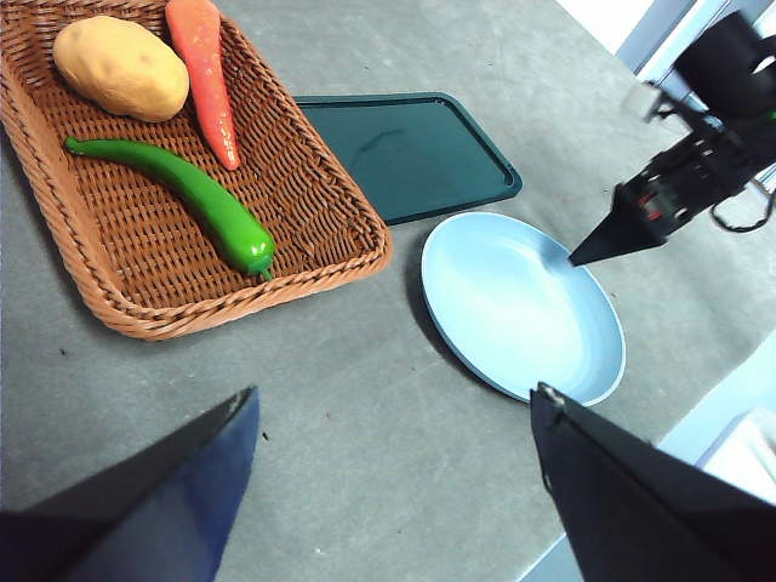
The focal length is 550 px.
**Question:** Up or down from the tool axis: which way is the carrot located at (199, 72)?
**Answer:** up

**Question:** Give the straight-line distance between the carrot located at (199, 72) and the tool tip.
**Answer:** 37.8 cm

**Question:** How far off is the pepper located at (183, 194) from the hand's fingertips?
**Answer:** 30.2 cm

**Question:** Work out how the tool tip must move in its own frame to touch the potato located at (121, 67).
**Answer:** left 19.3 cm, up 8.3 cm, forward 30.3 cm

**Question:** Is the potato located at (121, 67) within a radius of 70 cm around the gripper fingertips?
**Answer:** yep

